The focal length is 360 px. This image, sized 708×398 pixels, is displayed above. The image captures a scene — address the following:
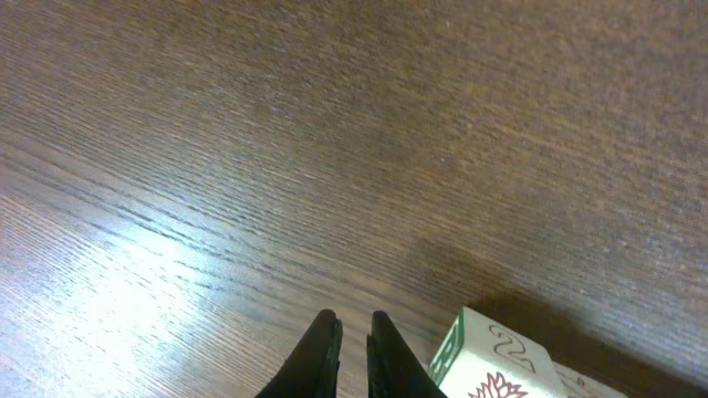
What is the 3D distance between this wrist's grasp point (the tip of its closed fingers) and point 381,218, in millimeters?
50

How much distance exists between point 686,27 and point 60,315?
0.941ft

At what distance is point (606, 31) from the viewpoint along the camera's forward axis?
0.359 ft

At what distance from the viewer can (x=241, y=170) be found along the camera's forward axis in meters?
0.149

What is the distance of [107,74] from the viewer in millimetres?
163

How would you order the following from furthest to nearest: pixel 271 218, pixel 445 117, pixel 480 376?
pixel 271 218
pixel 445 117
pixel 480 376

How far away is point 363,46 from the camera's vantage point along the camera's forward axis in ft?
0.427

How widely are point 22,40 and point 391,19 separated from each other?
18.2 cm

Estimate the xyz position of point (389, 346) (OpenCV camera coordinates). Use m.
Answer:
(0.008, 0.030, 0.071)

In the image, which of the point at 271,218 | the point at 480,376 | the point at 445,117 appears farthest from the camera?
the point at 271,218

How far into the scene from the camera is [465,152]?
124mm

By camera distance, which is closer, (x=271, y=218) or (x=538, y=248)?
(x=538, y=248)

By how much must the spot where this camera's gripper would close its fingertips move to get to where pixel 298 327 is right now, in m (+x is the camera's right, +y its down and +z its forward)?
(-0.022, 0.019, 0.054)

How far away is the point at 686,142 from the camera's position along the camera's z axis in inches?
4.20

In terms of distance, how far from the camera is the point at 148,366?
17.4cm

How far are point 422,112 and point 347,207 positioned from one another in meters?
0.044

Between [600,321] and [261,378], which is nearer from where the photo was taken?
[600,321]

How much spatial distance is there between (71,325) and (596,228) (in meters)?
0.243

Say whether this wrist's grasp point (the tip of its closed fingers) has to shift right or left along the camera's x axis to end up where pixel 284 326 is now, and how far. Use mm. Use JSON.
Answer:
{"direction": "left", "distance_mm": 28}

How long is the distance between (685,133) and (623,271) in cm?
4.6

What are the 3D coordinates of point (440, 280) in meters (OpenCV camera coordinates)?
(0.033, 0.030, 0.131)

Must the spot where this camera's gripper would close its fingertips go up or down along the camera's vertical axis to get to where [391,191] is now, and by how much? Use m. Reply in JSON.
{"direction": "up", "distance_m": 0.037}

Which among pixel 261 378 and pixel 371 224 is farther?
pixel 261 378

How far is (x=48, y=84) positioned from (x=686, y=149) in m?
0.260

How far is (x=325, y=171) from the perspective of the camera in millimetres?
139

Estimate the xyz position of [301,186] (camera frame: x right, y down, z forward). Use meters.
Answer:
(-0.019, -0.005, 0.142)

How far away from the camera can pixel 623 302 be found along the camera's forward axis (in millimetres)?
115
